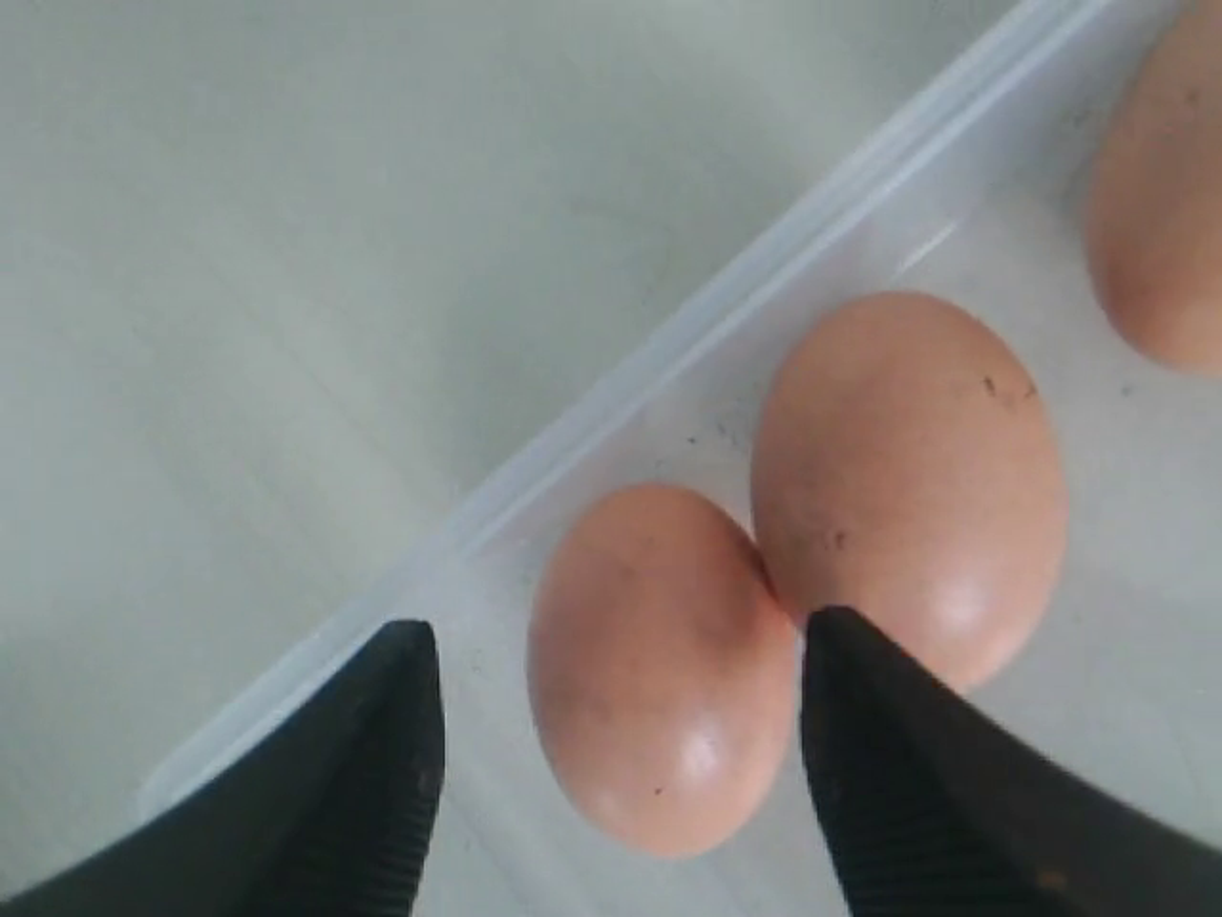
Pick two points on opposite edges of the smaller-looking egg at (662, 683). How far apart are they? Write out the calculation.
Actual size ~ 5.3 cm
Opposite edges: (662, 486), (662, 854)
Apparent size = 854 - 486 = 368 px
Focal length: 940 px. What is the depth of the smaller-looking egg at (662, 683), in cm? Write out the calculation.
Depth = focal length * actual size / apparent size = 940 * 5.3 / 368 = 13.5 cm
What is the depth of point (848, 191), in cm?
16.8
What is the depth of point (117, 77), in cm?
21.6
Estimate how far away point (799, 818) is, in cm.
17.7
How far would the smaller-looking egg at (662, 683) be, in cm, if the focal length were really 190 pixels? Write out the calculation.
Depth = focal length * actual size / apparent size = 190 * 5.3 / 368 = 2.7 cm
